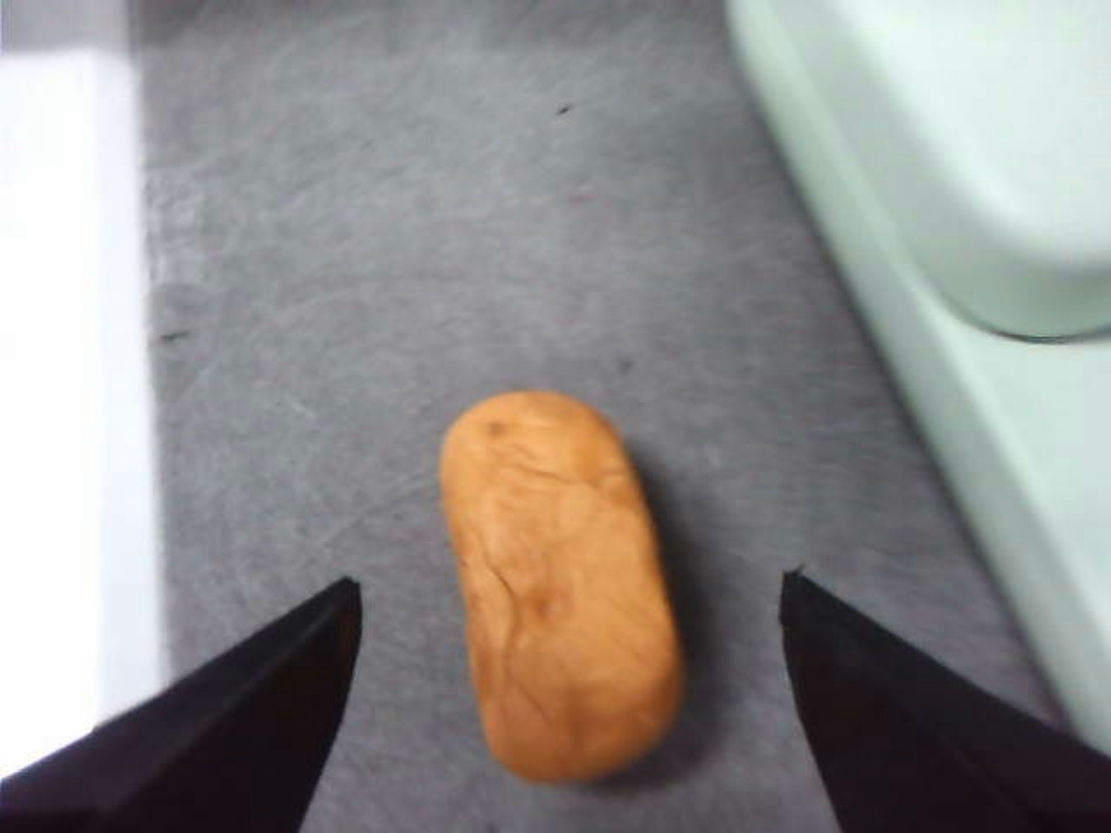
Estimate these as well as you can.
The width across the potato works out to five centimetres.
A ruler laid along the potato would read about nine centimetres.
